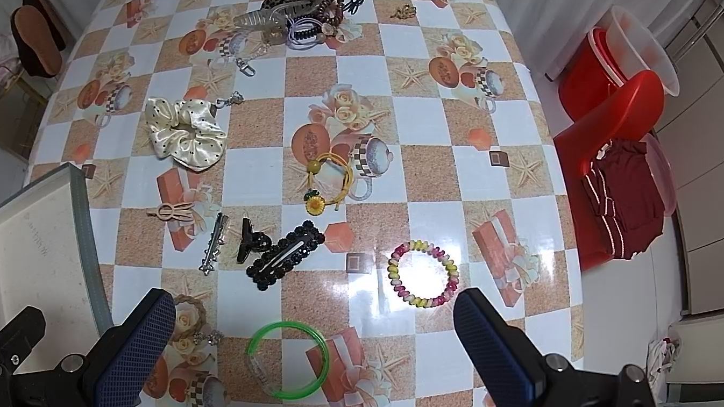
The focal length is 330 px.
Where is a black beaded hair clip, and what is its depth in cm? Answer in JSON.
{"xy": [305, 237], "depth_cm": 32.2}
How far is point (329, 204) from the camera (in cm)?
33.5
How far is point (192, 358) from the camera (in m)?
0.289
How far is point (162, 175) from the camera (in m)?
0.353
